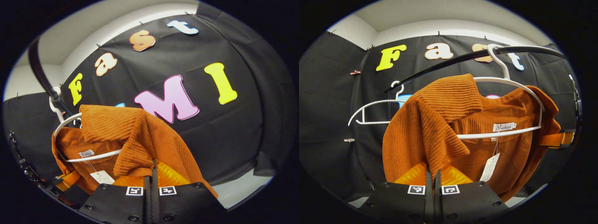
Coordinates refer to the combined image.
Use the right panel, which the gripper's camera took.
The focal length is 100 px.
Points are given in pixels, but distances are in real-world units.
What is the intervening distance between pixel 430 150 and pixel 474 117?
107 millimetres

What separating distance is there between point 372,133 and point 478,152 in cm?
85.5

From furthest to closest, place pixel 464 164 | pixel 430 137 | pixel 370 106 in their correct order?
pixel 370 106
pixel 464 164
pixel 430 137

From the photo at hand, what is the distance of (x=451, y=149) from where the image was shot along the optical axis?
11.1cm

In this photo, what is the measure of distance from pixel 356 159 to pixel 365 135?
0.335 meters

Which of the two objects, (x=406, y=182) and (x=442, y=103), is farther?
(x=442, y=103)

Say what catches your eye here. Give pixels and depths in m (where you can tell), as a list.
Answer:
- white hanger (506, 79)
- orange ribbed garment (433, 124): 0.103 m
- black rail (452, 60): 0.210 m
- paper tag (489, 166)

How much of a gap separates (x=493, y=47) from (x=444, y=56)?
28.13 inches

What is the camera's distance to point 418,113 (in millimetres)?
112

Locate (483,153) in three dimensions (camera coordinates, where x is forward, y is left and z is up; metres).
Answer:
(0.193, -0.081, -0.102)

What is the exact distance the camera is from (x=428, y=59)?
0.719 meters

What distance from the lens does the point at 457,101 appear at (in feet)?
0.370

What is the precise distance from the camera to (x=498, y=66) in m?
0.726

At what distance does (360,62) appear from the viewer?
2.106 feet

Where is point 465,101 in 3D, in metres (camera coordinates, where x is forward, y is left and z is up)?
(0.113, -0.019, 0.013)

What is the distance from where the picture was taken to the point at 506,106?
185mm

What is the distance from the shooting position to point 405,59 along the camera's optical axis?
70.5 centimetres

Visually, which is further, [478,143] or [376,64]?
[376,64]
